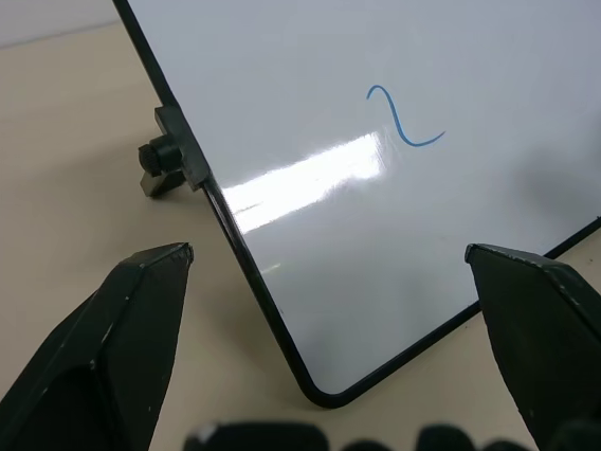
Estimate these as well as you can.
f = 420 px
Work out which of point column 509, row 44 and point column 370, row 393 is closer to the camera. point column 370, row 393
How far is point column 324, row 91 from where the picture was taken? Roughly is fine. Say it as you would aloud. eighteen centimetres
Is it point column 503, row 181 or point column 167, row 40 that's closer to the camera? point column 167, row 40
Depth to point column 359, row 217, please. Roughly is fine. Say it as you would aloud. seventeen centimetres
